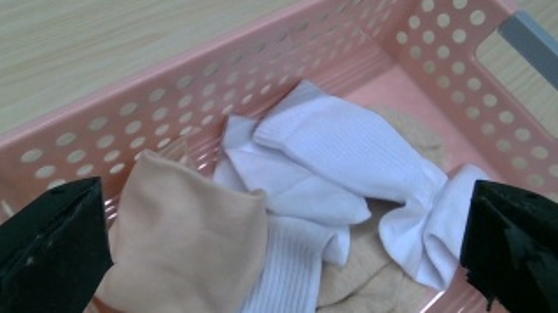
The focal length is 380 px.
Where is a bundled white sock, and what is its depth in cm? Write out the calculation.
Location: (327, 133)
Edge pixels: (285, 98), (444, 235)
Apparent span = √((444 - 285)² + (235 - 98)²) = 210 px
Actual span ≈ 12.8 cm
Depth = focal length × actual span / apparent span = 380 × 12.8 / 210 = 23.2 cm
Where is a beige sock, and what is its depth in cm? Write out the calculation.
Location: (189, 229)
Edge pixels: (113, 225), (256, 278)
Apparent span = √((256 - 113)² + (278 - 225)²) = 153 px
Actual span ≈ 7.8 cm
Depth = focal length × actual span / apparent span = 380 × 7.8 / 153 = 19.4 cm
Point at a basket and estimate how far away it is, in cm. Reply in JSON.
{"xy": [380, 37], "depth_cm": 29.2}
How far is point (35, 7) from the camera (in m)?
0.271
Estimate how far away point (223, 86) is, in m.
0.210
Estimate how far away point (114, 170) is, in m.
0.210
